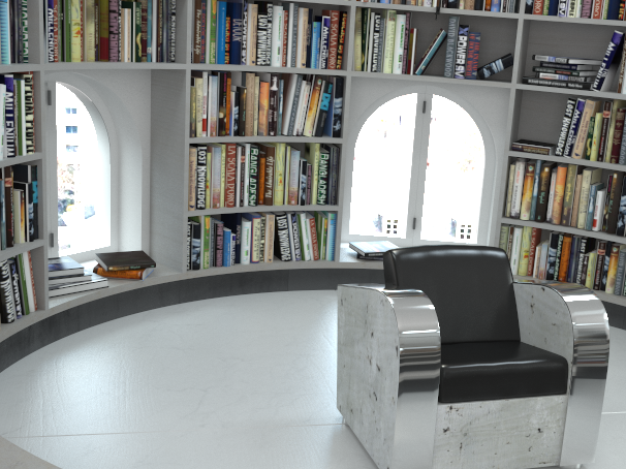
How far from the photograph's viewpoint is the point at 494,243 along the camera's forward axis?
5316mm

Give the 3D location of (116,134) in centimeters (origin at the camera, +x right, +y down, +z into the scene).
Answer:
(-108, -55, 516)

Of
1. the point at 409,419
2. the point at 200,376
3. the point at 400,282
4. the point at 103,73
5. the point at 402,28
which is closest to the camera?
the point at 409,419

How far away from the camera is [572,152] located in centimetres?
509

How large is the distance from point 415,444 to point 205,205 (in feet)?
7.62

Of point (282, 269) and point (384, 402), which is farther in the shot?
point (282, 269)

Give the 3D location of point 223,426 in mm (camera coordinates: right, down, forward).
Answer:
(-347, 747, 3582)

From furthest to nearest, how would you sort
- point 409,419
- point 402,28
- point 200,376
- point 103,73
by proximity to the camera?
point 402,28
point 103,73
point 200,376
point 409,419

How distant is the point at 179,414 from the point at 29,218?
1.16m

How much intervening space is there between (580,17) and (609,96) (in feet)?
1.54

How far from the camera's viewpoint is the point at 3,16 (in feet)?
12.7

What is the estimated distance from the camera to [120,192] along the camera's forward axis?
524 centimetres

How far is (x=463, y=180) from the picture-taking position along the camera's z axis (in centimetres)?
3164

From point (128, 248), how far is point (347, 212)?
1408mm

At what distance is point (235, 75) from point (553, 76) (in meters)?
1.77

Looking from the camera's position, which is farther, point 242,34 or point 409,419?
point 242,34

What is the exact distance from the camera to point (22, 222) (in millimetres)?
4114

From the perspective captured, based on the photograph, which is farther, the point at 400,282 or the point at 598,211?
the point at 598,211

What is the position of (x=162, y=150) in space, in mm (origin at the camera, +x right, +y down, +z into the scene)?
(-806, -452, 5025)

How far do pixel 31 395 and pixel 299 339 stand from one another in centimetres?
134

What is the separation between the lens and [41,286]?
4.27 m

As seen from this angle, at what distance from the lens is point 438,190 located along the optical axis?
3151 cm

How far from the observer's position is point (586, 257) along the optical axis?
16.8 feet
